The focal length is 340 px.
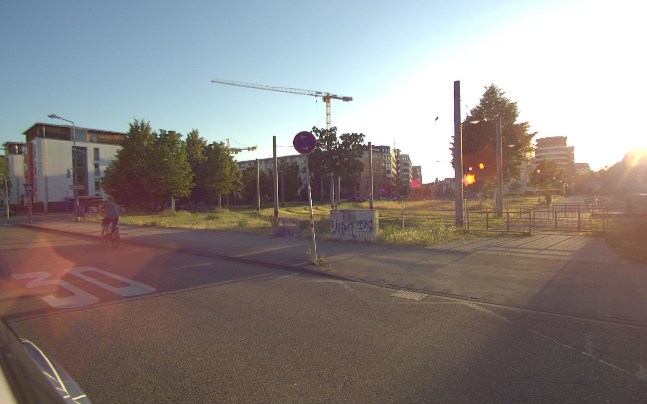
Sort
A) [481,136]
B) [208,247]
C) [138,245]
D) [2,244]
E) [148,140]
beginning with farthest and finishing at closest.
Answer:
[148,140] → [481,136] → [2,244] → [138,245] → [208,247]

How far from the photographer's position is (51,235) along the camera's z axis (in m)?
18.8

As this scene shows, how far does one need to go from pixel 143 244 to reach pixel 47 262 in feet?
12.4

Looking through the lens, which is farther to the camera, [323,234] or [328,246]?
[323,234]

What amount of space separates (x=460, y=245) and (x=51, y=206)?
208 ft

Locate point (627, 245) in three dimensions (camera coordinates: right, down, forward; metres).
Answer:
(7.90, 1.12, 8.60)

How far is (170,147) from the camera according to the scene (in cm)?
3199

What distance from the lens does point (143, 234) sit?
16.1 m

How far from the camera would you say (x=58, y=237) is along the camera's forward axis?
55.3 feet

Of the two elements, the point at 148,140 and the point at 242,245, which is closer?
the point at 242,245

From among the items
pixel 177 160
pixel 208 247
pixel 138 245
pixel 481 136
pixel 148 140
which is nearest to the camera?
pixel 208 247

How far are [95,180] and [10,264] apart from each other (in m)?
63.4

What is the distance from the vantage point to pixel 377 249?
915 cm

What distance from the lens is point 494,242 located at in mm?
9804

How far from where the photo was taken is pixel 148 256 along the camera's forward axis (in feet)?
32.6

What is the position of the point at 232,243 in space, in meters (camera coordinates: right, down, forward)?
(-2.96, 1.43, 11.62)

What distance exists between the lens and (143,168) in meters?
37.4

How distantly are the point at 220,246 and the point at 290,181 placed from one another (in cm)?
5072

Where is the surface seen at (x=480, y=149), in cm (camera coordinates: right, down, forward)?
(1276, -398, 2657)

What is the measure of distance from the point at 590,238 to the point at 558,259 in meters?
4.61

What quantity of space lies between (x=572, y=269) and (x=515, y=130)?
24.2m

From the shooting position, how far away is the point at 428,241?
9.88 metres

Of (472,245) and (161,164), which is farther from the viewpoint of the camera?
(161,164)
